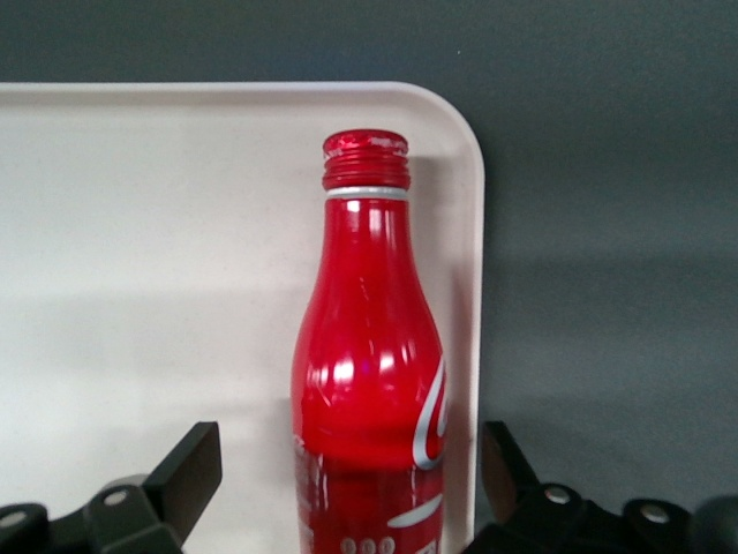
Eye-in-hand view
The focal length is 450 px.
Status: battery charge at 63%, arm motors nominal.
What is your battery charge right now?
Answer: 63%
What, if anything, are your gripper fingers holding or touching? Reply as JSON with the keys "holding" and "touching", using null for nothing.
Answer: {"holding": null, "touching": null}
The pale beige tray at 151,230 is how far from the camera? Round it.
Answer: 18 cm
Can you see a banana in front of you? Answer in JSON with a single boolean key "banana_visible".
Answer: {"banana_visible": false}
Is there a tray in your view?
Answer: Yes, there is.
